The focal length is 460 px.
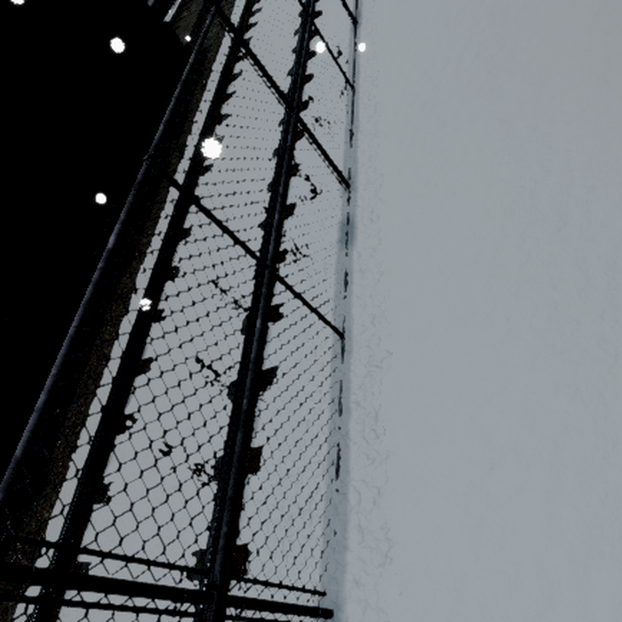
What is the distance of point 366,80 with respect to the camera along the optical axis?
6.54m

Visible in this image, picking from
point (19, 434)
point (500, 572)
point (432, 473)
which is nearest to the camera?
point (500, 572)

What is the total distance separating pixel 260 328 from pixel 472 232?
6.76 feet

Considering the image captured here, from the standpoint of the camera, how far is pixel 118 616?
373 centimetres

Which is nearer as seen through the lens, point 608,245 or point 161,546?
point 608,245

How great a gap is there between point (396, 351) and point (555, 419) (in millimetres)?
1317

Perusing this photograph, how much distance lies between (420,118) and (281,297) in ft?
8.70

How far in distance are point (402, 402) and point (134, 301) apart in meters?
5.17

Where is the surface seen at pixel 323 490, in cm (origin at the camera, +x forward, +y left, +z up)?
(324, -10, -132)

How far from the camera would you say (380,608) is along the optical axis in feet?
8.50

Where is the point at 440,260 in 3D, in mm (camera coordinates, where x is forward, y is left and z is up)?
(3890, -1121, 422)

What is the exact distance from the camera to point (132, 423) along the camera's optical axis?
5.18m

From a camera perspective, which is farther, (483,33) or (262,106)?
(262,106)

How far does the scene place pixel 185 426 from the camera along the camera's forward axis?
15.1ft

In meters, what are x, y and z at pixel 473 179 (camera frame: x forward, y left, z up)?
(4.27, -1.53, 1.21)

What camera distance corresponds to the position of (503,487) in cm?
258

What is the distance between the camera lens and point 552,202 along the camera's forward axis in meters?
3.64

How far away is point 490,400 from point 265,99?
23.0 ft

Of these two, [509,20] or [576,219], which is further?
[509,20]

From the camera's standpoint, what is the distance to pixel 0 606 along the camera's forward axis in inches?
195

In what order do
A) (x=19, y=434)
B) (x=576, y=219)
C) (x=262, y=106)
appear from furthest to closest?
1. (x=262, y=106)
2. (x=19, y=434)
3. (x=576, y=219)

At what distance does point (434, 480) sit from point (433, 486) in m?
0.04

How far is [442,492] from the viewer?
2777 millimetres
